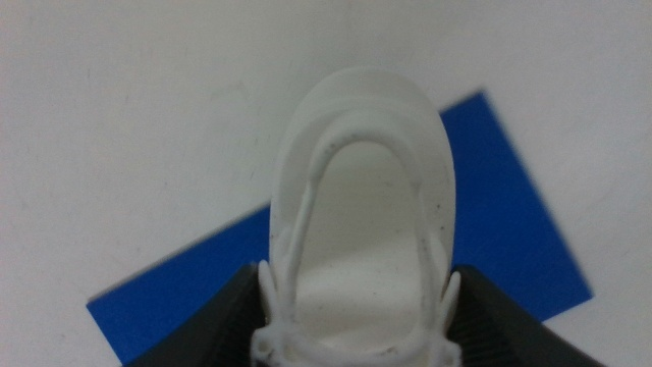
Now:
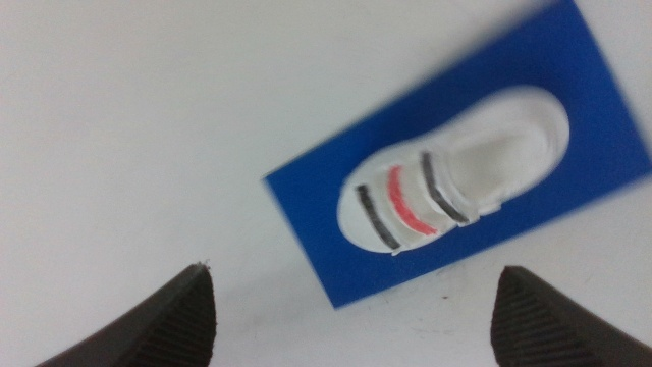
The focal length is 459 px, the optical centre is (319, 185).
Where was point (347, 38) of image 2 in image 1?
[215, 117]
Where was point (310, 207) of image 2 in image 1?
hidden
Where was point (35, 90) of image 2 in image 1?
out of view
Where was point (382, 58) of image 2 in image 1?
[264, 146]
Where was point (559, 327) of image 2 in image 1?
on the gripper
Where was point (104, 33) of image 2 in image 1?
out of view
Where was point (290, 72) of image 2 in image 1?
[134, 162]
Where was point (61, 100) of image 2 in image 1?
out of view
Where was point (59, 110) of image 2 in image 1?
out of view
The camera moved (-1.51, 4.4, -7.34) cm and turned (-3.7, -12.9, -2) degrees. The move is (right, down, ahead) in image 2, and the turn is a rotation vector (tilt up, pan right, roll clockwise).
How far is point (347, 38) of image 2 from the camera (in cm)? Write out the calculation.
In image 1: (215, 117)
Lens distortion: small
Corrected for the turn = (215, 117) rotated by (3.7, 12.9, 2) degrees = (322, 87)
Parallax in y = 87 - 38 = 49 px
Pixels from centre = 87 - 185 = -98 px
Depth = (focal length * move down - pixels from centre * move ahead) / parallax = (459 * 4.4 - (-98) * (-7.34)) / 49 = (2019.6 - 719.32) / 49 = 1300.28 / 49 = 26.5 cm
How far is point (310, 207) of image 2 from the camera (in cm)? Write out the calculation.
In image 1: hidden, so can't triangulate
Depth: about 29.2 cm
